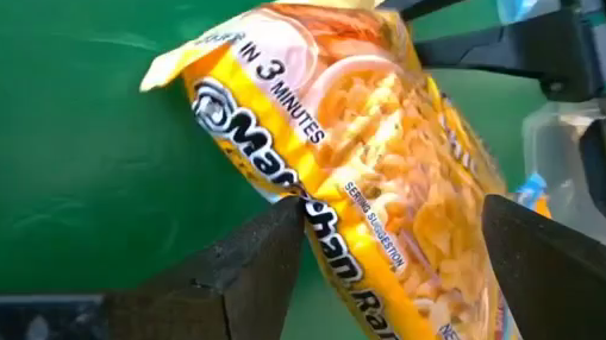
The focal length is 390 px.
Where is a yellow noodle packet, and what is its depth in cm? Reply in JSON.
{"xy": [325, 114], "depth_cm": 9.9}
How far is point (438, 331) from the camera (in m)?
0.103
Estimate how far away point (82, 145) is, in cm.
8.4
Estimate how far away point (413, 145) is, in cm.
11.0
